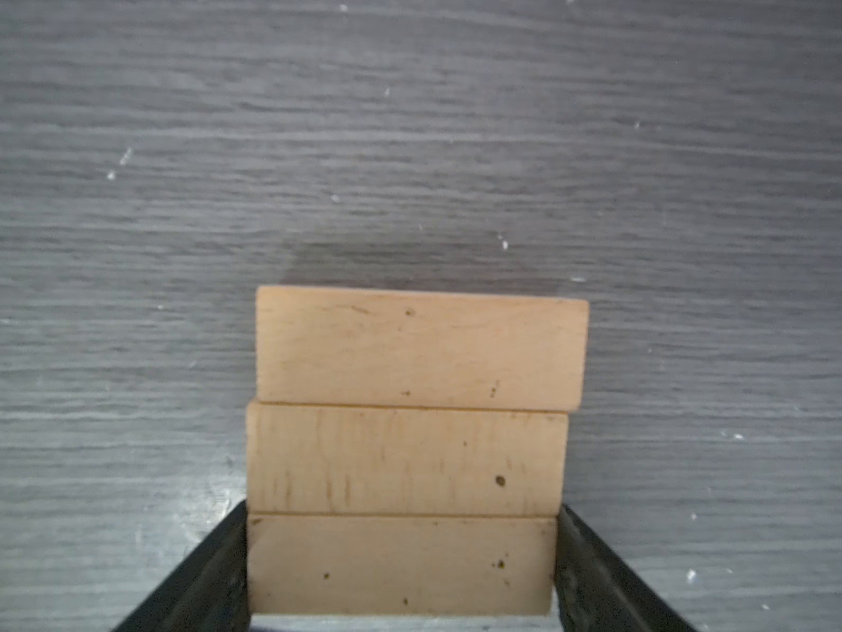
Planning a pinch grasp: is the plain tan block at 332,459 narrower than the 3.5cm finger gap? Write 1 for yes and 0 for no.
1

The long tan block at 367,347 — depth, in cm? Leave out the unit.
7.5

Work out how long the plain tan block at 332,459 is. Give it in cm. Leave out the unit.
6.9

